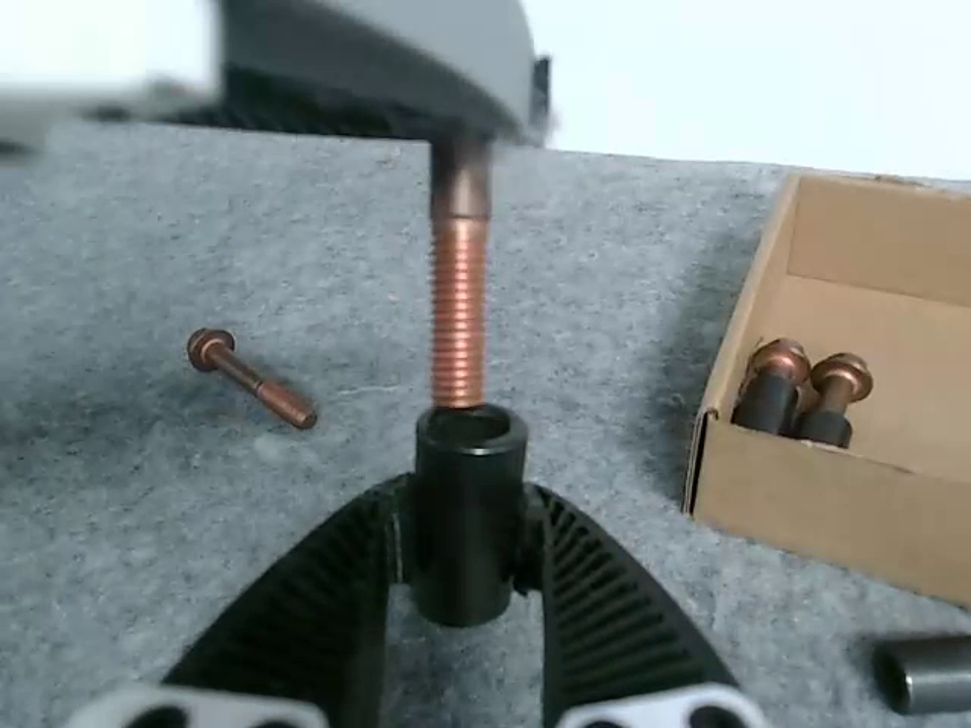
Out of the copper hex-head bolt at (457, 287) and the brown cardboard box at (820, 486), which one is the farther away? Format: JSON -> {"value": "brown cardboard box"}
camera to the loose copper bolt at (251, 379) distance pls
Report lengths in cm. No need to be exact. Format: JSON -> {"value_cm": 27}
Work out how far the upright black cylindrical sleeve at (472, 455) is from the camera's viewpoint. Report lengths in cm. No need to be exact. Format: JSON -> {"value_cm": 11}
